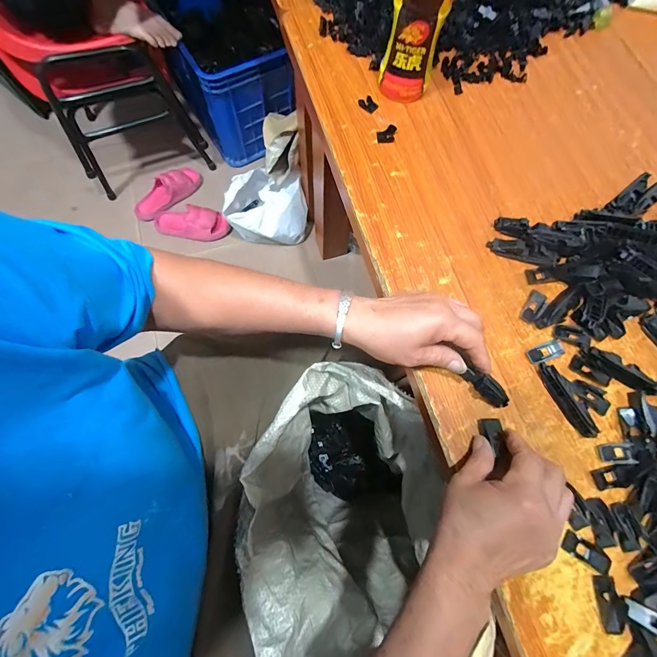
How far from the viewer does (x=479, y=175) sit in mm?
436

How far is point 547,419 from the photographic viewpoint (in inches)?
13.43

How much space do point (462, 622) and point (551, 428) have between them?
0.201 m

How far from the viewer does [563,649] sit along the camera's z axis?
282 mm

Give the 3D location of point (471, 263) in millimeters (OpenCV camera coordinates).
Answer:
(170, -78, 395)

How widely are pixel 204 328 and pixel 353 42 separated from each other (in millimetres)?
474

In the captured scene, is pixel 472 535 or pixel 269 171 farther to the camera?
pixel 269 171

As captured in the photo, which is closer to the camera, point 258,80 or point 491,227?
point 491,227

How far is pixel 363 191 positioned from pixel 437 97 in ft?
0.643

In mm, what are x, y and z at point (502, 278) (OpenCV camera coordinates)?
(205, -59, 390)

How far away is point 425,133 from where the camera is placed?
0.455 metres

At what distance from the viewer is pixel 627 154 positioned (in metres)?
0.446

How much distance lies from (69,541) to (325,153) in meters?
0.826

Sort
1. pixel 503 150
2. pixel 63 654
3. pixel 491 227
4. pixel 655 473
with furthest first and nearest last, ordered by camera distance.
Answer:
pixel 503 150
pixel 491 227
pixel 655 473
pixel 63 654

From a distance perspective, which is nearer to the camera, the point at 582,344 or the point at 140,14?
the point at 582,344

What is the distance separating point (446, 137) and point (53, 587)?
59.2cm

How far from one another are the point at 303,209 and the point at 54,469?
35.91 inches

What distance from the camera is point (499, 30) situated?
492mm

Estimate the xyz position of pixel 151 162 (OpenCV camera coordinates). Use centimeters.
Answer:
(-62.7, -58.5, 117.5)

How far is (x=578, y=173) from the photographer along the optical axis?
0.437m

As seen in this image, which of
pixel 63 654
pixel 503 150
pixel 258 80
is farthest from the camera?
pixel 258 80

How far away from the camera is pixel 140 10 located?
0.746m

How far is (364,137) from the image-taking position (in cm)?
44.8
